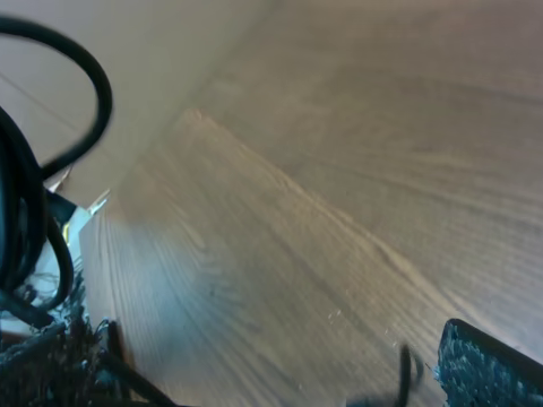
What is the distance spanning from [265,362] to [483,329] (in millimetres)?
215

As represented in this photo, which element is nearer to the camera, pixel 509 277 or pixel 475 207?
pixel 509 277

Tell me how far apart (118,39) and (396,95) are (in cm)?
63.6

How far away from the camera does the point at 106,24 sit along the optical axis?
784 millimetres

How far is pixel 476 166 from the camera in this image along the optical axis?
36.6 centimetres

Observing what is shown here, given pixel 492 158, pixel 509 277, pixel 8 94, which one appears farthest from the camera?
pixel 8 94

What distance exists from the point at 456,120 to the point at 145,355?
1.654 feet

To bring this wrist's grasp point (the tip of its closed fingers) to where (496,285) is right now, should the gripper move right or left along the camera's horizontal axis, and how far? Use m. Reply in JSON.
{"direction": "right", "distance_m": 0.185}

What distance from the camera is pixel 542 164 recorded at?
328mm

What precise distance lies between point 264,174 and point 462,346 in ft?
1.637

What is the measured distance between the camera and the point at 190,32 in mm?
869

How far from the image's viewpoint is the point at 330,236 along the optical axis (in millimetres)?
431

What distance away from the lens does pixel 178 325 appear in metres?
0.508

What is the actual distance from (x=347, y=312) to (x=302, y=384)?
8.2 cm

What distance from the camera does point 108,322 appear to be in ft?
2.003

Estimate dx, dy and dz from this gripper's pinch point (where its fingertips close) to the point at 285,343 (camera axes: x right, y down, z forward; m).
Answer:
(0.015, 0.114, 0.295)

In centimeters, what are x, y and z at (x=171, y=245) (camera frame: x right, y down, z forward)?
(-17.1, 7.2, 62.7)

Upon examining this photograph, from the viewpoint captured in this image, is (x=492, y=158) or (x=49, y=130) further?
(x=49, y=130)

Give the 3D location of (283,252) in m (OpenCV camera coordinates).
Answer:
(0.015, 0.062, 0.462)

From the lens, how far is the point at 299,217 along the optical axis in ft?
1.568

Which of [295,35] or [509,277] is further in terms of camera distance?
[295,35]

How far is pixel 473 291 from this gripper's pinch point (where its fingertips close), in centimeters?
27.6

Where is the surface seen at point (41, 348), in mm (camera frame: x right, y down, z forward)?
(-46, 29, 73)

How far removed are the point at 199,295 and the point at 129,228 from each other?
31.9 centimetres

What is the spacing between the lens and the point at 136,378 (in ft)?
1.643

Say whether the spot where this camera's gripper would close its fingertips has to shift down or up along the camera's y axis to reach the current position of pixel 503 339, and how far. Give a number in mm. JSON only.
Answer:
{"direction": "down", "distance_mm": 69}

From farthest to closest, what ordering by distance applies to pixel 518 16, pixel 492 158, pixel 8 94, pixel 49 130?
pixel 49 130 → pixel 8 94 → pixel 518 16 → pixel 492 158
